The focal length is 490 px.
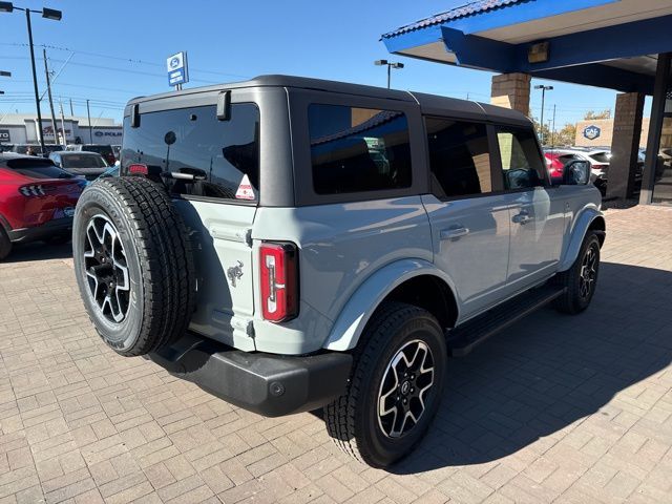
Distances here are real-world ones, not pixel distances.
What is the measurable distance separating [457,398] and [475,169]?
1578mm

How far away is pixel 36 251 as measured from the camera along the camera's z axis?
332 inches

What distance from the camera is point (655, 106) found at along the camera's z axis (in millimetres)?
12531

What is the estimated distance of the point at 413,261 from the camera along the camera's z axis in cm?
268

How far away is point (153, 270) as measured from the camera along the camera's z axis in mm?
2227

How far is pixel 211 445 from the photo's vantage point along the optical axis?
9.48 ft

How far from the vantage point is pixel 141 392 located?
3.51 meters

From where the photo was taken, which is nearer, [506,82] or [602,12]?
[602,12]

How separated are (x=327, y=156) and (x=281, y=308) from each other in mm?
754

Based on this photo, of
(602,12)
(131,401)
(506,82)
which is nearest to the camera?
(131,401)

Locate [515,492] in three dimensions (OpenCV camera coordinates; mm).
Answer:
(905, 1219, 2486)

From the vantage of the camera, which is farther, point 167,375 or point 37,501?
point 167,375

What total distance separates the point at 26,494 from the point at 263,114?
87.8 inches

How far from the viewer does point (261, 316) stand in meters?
2.25

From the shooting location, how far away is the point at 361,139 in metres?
2.53

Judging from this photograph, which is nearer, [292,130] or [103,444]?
[292,130]

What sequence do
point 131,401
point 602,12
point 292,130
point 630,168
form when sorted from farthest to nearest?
point 630,168 → point 602,12 → point 131,401 → point 292,130

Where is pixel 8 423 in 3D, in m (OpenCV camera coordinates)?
(-2.07, 1.09, 3.12)

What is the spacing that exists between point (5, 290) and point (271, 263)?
17.7ft

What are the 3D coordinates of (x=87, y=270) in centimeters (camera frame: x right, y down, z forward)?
(-145, 11, 287)

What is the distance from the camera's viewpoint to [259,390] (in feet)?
7.18

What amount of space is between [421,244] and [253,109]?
1.16m

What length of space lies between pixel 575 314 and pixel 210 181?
4.11 m
